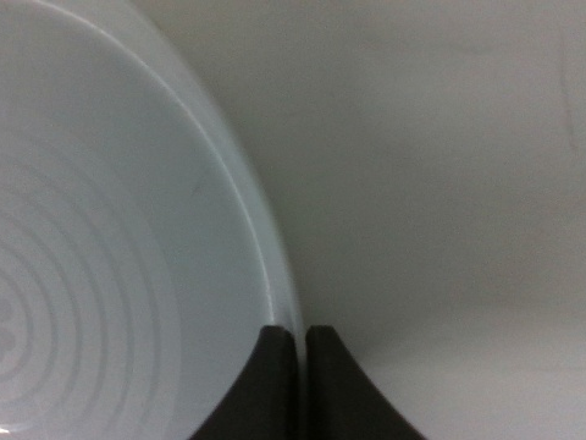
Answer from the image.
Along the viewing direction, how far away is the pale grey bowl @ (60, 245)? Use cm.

12.6 centimeters

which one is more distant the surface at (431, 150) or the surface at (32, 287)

the surface at (32, 287)

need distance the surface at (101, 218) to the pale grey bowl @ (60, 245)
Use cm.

1.3 centimeters

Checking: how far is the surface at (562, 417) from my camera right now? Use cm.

10.1 centimeters

